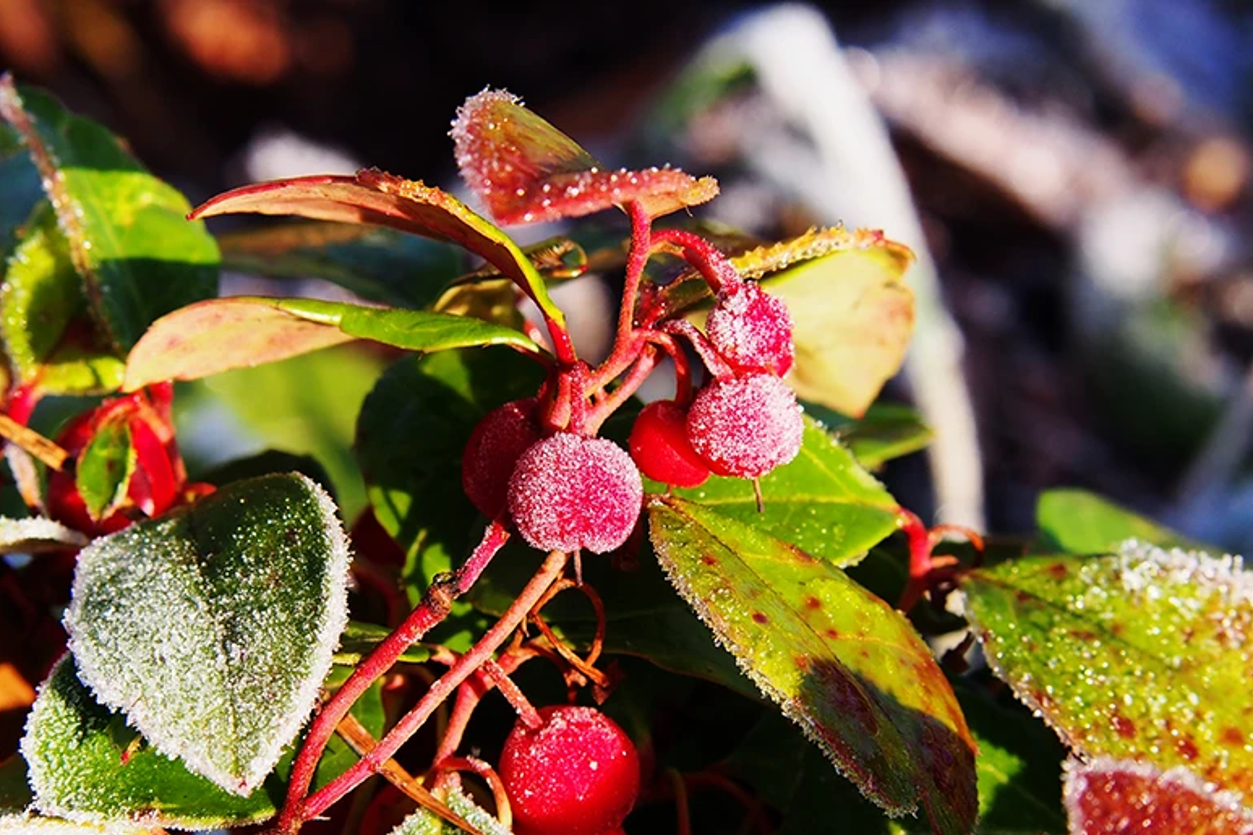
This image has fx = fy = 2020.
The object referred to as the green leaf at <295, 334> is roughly 26mm long.
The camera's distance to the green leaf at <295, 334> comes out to 133mm.
